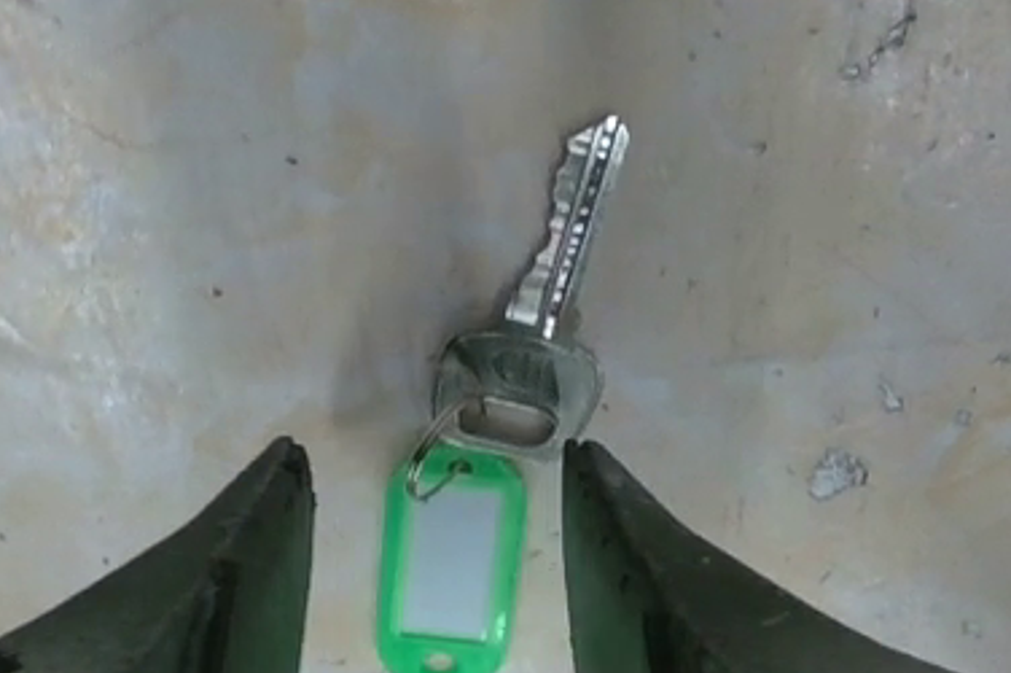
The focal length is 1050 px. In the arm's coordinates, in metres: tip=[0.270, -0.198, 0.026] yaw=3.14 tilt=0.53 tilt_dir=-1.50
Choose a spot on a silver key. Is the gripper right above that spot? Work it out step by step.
Silver key: pixel (517, 391)
Spot straight below the gripper: (443, 435)
Gap right in the picture ≈ 0.011 m
Gap up in the picture ≈ 0.008 m
Picture right, in the arm's axes = (cos(yaw), sin(yaw)) = (cos(3.14), sin(3.14)) = (-1.000, 0.002)
Picture up, in the arm's axes = (-sin(yaw), cos(yaw)) = (-0.002, -1.000)
Move = gap right · picture right + gap up · picture up = 0.011 · (-1.000, 0.002) + 0.008 · (-0.002, -1.000) = (-0.011, -0.008) m
New position = tip + move = (0.270, -0.198) + (-0.011, -0.008) = (0.259, -0.206) m
Length of the move = √((-0.011)² + (-0.008)²) = 0.014 m
Lined up (within 0.02 m)? 0.014 < 0.02, so yes
